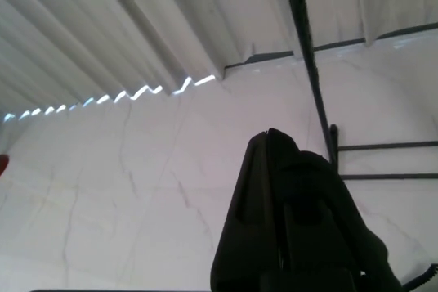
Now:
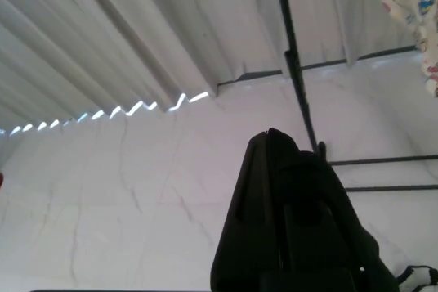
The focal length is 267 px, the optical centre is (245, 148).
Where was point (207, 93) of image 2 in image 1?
[214, 76]
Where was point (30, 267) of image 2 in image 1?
[25, 249]
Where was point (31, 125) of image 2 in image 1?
[39, 109]
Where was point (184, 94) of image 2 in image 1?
[189, 77]
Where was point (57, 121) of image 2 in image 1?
[64, 105]
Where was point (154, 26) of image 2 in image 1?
[157, 0]
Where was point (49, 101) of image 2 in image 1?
[55, 83]
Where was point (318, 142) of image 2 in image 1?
[330, 125]
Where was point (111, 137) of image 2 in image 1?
[114, 121]
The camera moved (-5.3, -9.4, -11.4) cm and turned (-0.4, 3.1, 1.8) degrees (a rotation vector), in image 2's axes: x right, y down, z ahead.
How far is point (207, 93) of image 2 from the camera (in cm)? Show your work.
In image 1: (214, 76)
Lens distortion: small
With the camera's turn undone = (214, 76) rotated by (0.4, -3.1, -1.8) degrees = (197, 75)
Disparity in y = 75 − 93 = -18 px
Pixels from centre = 75 − 148 = -73 px
Depth = (focal length × move down − pixels from centre × move ahead) ÷ disparity = (267 × (-9.4) − (-73) × (-11.4)) ÷ (-18) = (-2509.8 − 832.2) ÷ (-18) = -3342 ÷ (-18) = 185.7 cm
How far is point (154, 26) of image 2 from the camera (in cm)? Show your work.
In image 1: (157, 0)
Lens distortion: small
With the camera's turn undone = (157, 0) rotated by (0.4, -3.1, -1.8) degrees = (136, -2)
Disparity in y = -2 − 26 = -28 px
Pixels from centre = -2 − 148 = -150 px
Depth = (focal length × move down − pixels from centre × move ahead) ÷ disparity = (267 × (-9.4) − (-150) × (-11.4)) ÷ (-28) = (-2509.8 − 1710) ÷ (-28) = -4219.8 ÷ (-28) = 150.7 cm
